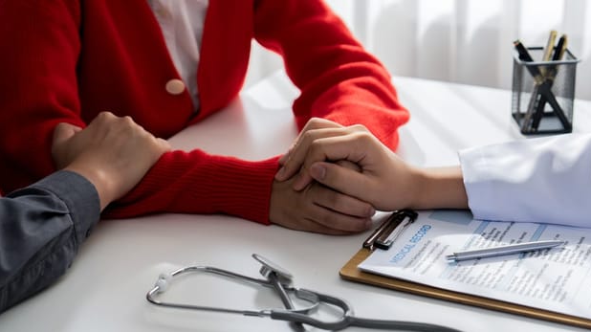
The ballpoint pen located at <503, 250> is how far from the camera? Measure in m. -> 1.41 m
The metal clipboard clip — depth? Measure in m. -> 1.48 m
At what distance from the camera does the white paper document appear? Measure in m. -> 1.37 m
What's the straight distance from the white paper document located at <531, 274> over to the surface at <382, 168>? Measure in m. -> 0.25 m
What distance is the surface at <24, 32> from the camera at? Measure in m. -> 1.65 m
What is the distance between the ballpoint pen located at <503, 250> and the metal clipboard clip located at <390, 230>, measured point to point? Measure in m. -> 0.13 m
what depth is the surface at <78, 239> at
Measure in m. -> 1.45 m
